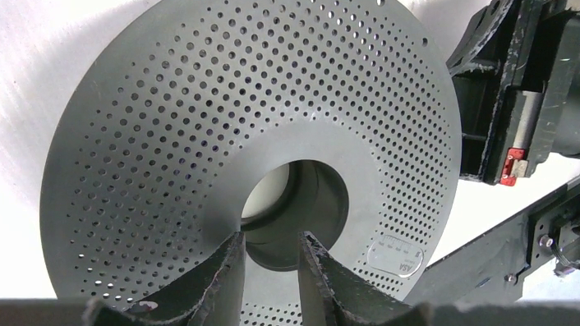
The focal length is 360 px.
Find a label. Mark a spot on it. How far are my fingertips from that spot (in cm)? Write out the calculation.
Where the fingertips would meet: pixel (269, 242), depth ≈ 14.9 cm
Label: pixel (393, 256), depth ≈ 19.4 cm
Forward = object depth − fingertip depth = 19.4 − 14.9 = 4.5 cm
Right of the fingertips ≈ 6.7 cm
Down from the fingertips ≈ 1.3 cm
Straight-line distance = √(forward² + right² + down²) = √(4.5² + 6.7² + 1.3²) = 8.2 cm
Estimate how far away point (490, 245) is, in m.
0.366
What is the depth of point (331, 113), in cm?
15.4
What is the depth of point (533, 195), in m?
0.369
